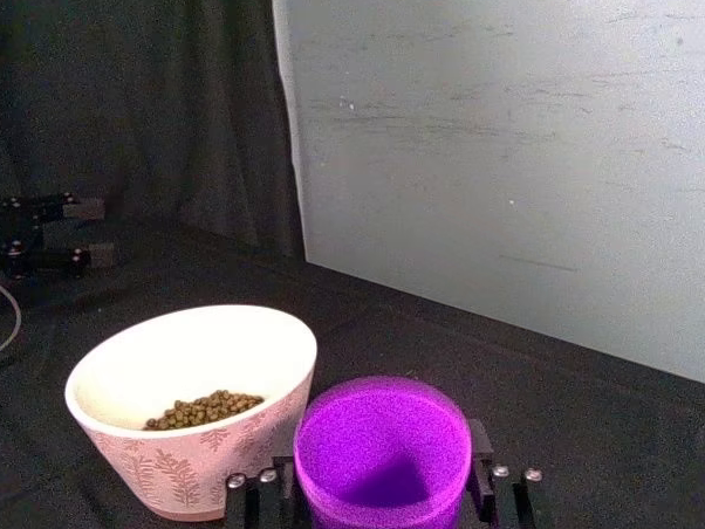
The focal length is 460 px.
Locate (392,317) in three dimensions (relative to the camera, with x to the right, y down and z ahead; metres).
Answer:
(0.039, 0.052, 0.449)

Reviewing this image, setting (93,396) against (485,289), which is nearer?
(93,396)

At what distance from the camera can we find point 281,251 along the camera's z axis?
995mm

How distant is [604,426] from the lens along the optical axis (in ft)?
1.005

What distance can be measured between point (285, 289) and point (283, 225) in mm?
469

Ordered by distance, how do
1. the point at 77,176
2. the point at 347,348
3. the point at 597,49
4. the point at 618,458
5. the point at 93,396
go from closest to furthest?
1. the point at 93,396
2. the point at 618,458
3. the point at 347,348
4. the point at 597,49
5. the point at 77,176

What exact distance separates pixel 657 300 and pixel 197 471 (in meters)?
0.619

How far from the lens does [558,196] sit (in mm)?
652

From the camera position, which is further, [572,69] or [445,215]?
[445,215]

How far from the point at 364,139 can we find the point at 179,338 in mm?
626

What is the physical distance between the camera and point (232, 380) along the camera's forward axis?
0.322 meters

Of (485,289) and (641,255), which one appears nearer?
(641,255)

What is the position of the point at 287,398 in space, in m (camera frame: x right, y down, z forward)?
(-0.032, 0.066, 0.227)

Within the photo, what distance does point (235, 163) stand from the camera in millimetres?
925

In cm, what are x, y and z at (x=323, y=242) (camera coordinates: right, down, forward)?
(-6.3, -4.7, 100.9)

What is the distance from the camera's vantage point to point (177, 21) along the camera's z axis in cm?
81.0

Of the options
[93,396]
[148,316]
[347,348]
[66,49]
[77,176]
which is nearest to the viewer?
[93,396]

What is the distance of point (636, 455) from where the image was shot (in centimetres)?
28.2

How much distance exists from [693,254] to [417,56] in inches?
18.85

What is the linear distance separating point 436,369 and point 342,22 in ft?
2.224

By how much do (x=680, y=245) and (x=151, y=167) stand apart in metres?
0.851

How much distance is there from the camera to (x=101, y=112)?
787 mm

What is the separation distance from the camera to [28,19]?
2.291 ft
